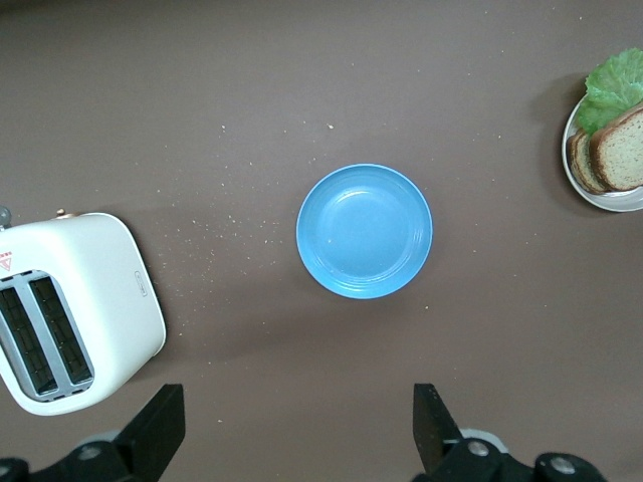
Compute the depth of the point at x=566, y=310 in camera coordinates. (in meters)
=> 0.616
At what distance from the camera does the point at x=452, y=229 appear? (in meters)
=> 0.592
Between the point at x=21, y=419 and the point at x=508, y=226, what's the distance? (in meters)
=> 0.824
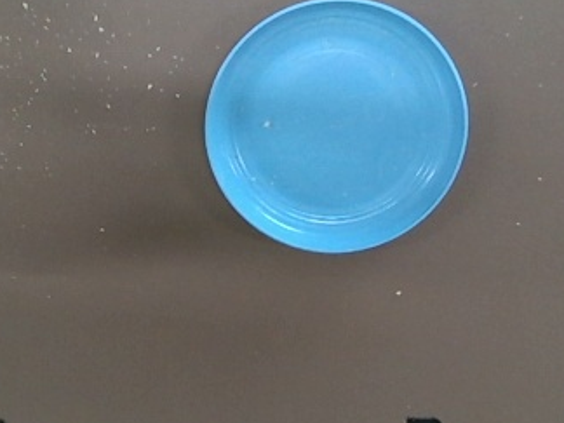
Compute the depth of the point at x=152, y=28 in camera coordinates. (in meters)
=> 0.503
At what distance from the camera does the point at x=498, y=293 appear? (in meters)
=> 0.587
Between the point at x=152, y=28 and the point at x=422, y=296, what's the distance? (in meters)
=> 0.315
